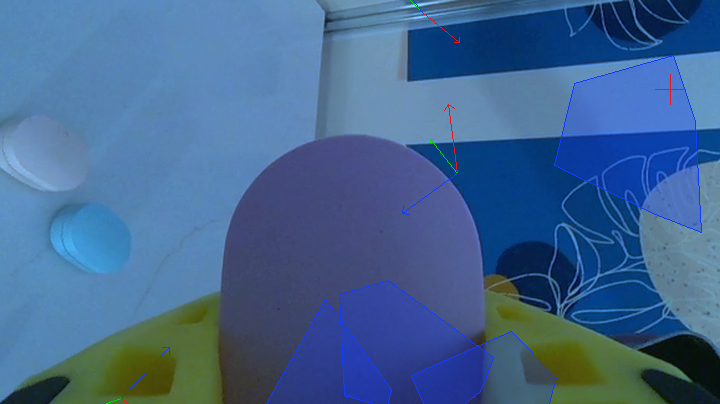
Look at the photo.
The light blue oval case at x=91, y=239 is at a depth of 0.342m.
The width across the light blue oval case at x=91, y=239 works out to 0.055m.
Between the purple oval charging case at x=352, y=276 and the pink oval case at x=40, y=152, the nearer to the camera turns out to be the purple oval charging case.
